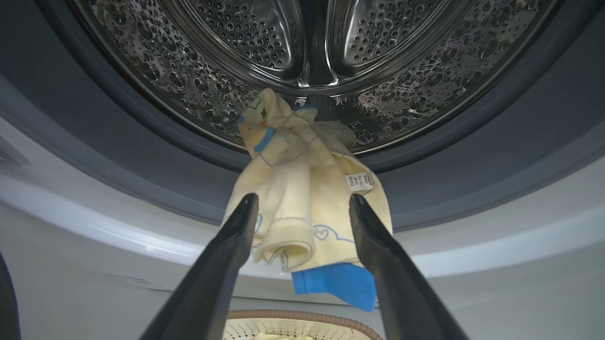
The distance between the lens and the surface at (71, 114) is 14.5 centimetres.
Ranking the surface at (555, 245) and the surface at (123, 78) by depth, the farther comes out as the surface at (123, 78).
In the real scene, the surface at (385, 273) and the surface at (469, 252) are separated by 18.6 centimetres, point to point.
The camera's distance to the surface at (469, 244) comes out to 19.7 centimetres.
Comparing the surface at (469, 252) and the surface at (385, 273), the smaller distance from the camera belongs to the surface at (385, 273).
